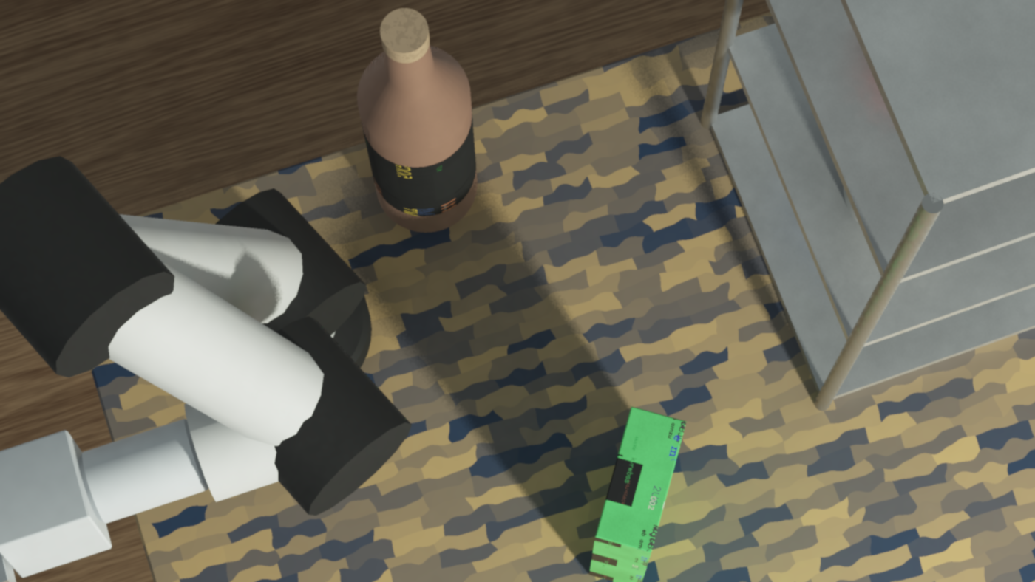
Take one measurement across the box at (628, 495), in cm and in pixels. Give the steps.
Physical size ≈ 3.7 cm
Edge pixels: (608, 490), (663, 505)
Size in the image = √((663 - 608)² + (505 - 490)²) = 57 px
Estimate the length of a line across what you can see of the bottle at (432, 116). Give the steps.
Physical size ≈ 7.3 cm
Edge pixels: (363, 131), (470, 109)
Size in the image = √((470 - 363)² + (131 - 109)²) = 109 px
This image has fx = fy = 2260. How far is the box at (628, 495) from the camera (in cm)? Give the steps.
Depth = focal length × physical size / size in the image = 2260 × 3.7 / 57 = 146.7 cm
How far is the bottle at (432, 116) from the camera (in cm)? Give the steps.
Depth = focal length × physical size / size in the image = 2260 × 7.3 / 109 = 151.4 cm
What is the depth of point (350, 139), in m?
2.450
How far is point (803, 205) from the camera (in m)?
1.508
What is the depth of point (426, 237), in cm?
167.5
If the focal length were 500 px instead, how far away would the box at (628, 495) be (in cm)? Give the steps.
Depth = focal length × physical size / size in the image = 500 × 3.7 / 57 = 32.5 cm
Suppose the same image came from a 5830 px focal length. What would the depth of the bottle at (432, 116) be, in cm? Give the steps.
Depth = focal length × physical size / size in the image = 5830 × 7.3 / 109 = 390.4 cm
